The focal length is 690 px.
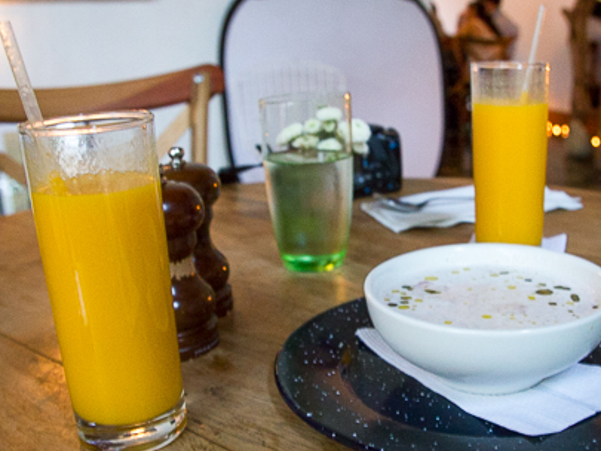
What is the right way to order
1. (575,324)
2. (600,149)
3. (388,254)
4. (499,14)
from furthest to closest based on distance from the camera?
(499,14), (600,149), (388,254), (575,324)

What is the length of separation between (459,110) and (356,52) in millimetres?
2820

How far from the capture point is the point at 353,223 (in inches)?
41.6

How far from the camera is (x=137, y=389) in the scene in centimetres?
49

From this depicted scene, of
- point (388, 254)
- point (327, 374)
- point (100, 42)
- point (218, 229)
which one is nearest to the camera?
point (327, 374)

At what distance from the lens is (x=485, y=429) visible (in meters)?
0.47

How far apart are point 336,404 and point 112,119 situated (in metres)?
0.26

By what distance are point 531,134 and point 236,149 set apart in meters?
2.17

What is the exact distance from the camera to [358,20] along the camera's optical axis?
122 inches

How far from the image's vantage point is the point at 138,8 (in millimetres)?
2815

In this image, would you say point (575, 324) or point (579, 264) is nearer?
point (575, 324)

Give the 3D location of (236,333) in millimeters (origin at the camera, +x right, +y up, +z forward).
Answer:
(-63, -106, 687)

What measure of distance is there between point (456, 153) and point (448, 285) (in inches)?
189

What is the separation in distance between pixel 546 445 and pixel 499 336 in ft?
0.25

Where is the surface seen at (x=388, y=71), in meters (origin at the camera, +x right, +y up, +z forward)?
(0.40, 0.70, 3.10)

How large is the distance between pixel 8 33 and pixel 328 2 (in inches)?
107

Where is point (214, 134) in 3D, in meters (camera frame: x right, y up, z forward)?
(-0.38, 0.40, 3.02)

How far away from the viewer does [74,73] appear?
2.76m

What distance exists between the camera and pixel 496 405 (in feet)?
1.60

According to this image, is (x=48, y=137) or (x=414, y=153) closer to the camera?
(x=48, y=137)

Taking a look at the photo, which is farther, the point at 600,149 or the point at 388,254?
the point at 600,149

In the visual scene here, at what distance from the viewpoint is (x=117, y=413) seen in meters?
0.49

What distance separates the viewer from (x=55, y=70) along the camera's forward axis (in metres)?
2.72
